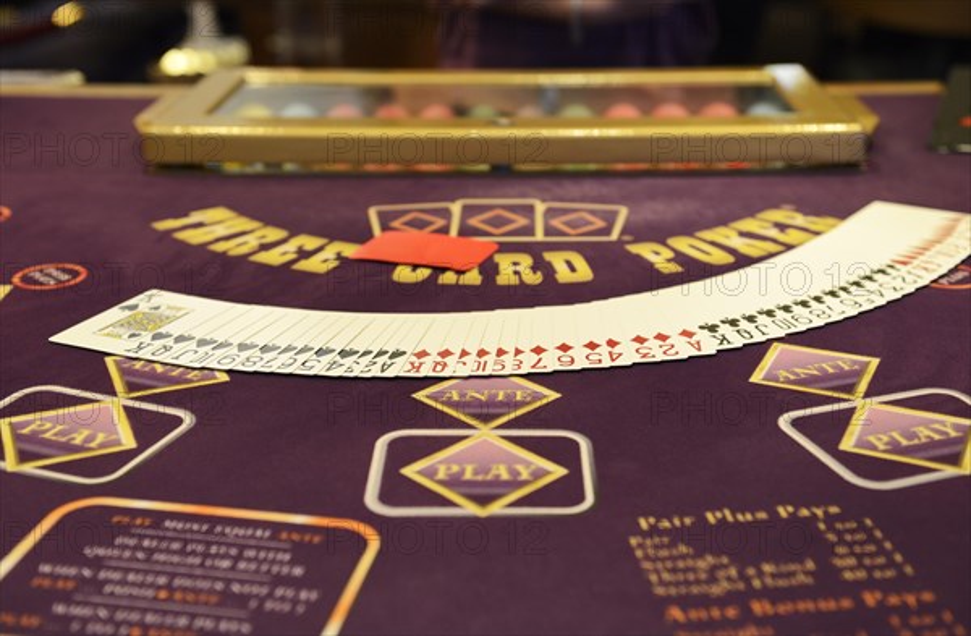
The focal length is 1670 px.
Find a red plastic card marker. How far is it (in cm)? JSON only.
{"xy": [426, 250], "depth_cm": 99.5}
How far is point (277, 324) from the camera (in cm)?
88.6
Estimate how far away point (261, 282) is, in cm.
95.0
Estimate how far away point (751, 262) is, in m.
0.969
